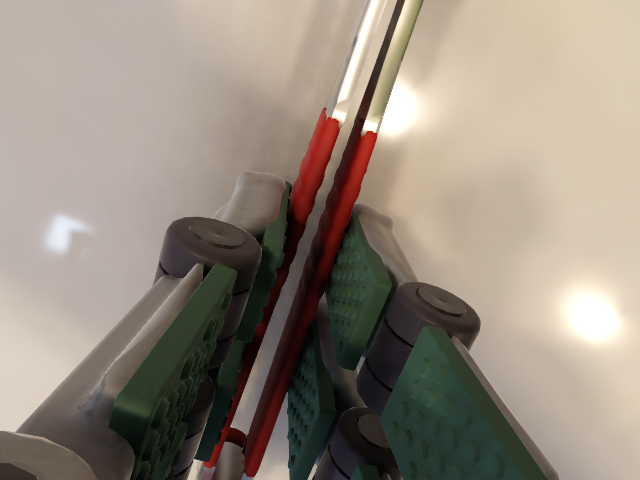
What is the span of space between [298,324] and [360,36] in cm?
6.6

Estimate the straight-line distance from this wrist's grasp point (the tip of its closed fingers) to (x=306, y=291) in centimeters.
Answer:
0.7

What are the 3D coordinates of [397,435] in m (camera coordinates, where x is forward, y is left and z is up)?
(0.084, -0.012, -0.031)

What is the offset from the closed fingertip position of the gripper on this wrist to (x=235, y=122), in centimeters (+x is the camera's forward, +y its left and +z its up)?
(2.3, 1.6, 5.0)

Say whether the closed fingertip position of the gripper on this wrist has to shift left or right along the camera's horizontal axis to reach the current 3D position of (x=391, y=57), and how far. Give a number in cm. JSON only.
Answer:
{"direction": "right", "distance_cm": 2.2}

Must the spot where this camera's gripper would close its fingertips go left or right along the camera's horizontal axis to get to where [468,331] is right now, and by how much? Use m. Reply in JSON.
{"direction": "right", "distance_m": 0.032}

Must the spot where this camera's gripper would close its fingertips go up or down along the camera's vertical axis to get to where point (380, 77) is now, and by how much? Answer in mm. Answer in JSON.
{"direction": "up", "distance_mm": 50}

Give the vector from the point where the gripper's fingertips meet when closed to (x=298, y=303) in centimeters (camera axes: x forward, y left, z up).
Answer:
(0.1, -0.3, 0.1)

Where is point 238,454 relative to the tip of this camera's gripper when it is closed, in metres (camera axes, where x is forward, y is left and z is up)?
(0.031, 0.017, -0.048)

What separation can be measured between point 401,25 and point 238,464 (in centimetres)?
12.6

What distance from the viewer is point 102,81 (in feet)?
0.477

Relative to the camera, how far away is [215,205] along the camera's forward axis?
16.0 cm

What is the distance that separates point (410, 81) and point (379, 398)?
0.305 ft

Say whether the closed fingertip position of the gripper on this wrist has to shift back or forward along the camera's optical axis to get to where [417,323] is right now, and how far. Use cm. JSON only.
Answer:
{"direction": "back", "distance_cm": 4.1}

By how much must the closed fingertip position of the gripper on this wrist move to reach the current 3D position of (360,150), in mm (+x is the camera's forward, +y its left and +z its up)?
(-15, -16, 35)

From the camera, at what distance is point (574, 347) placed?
0.608 ft

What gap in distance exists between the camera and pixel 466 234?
0.167 meters

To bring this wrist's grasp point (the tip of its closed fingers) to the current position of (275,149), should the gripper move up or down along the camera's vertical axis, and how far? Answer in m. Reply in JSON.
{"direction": "up", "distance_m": 0.042}

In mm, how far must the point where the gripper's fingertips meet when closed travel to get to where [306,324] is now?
6

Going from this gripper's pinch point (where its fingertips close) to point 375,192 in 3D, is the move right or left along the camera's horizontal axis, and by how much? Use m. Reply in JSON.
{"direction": "right", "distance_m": 0.025}
